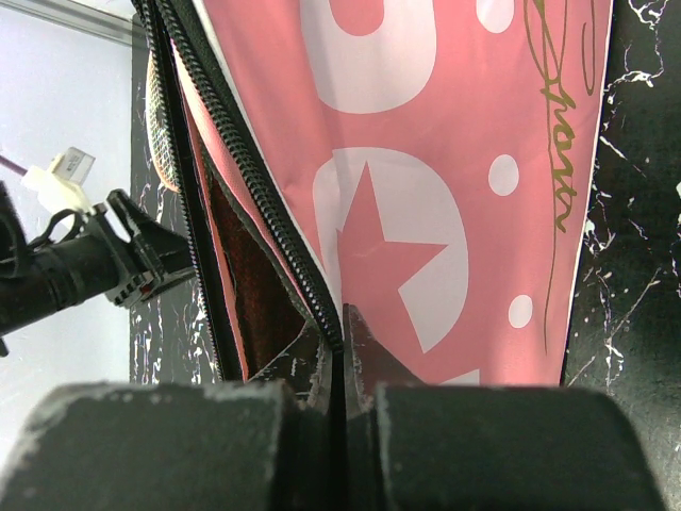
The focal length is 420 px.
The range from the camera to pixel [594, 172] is 0.231 m.
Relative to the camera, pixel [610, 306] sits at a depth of 0.229 m.
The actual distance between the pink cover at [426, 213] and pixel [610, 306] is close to 0.131 m.
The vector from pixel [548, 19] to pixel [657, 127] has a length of 0.079 m.
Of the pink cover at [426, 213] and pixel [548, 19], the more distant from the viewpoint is pixel [548, 19].
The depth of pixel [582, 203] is 0.233 m.
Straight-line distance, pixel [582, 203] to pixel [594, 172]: 0.018 m.
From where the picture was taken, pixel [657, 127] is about 0.211 m away.
